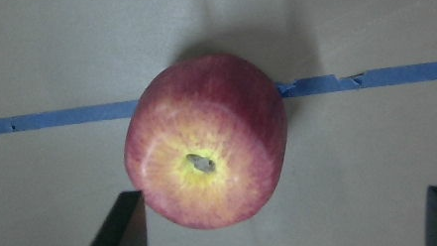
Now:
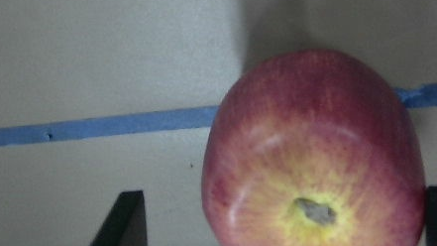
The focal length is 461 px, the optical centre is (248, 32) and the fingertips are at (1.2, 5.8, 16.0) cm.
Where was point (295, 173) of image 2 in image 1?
[183, 135]
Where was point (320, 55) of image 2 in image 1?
[214, 57]
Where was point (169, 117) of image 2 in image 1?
[109, 109]
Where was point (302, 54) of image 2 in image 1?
[202, 57]
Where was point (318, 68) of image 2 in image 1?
[208, 66]
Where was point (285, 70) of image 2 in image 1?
[186, 68]
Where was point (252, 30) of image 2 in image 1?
[169, 40]
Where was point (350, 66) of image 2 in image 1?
[233, 65]
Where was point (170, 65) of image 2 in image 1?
[108, 68]
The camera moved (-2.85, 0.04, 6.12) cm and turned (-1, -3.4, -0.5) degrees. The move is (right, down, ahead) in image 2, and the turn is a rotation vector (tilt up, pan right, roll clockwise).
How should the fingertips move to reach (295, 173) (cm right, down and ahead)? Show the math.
Same point in image 1: (183, 135)
Lens distortion: small
Without the rotation = (183, 135) rotated by (1, 3.4, 0.5) degrees = (210, 125)
Parallax in x = 210 - 295 = -85 px
Pixels from centre = 210 - 248 = -38 px
Depth = (focal length * move right - pixels from centre * move ahead) / parallax = (461 * (-2.85) - (-38) * 6.12) / (-85) = (-1313.85 - (-232.56)) / (-85) = -1081.29 / (-85) = 12.7 cm
Right of the camera = (x - centre x) * depth / focal length = (295 - 248) * 12.7 / 461 = 1.3 cm
Down from the camera = (y - centre y) * depth / focal length = (173 - 32) * 12.7 / 461 = 3.9 cm
Offset = (right, down, depth) - fingertips = (1.3, 3.9, 12.7) - (1.2, 5.8, 16.0) = (0.1, -1.9, -3.3) cm
Would closing now pinch that exact spot? no
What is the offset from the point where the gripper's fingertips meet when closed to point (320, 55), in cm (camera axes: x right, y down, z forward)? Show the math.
Same point in image 1: (214, 57)
Lens distortion: small
Without the rotation = (214, 57) rotated by (1, 3.4, 0.5) degrees = (241, 49)
Parallax in x = 241 - 320 = -79 px
Pixels from centre = 241 - 248 = -7 px
Depth = (focal length * move right - pixels from centre * move ahead) / parallax = (461 * (-2.85) - (-7) * 6.12) / (-79) = (-1313.85 - (-42.84)) / (-79) = -1271.01 / (-79) = 16.1 cm
Right of the camera = (x - centre x) * depth / focal length = (320 - 248) * 16.1 / 461 = 2.5 cm
Down from the camera = (y - centre y) * depth / focal length = (55 - 32) * 16.1 / 461 = 0.8 cm
Offset = (right, down, depth) - fingertips = (2.5, 0.8, 16.1) - (1.2, 5.8, 16.0) = (1.3, -5.0, 0.1) cm
Would closing now pinch that exact spot? no
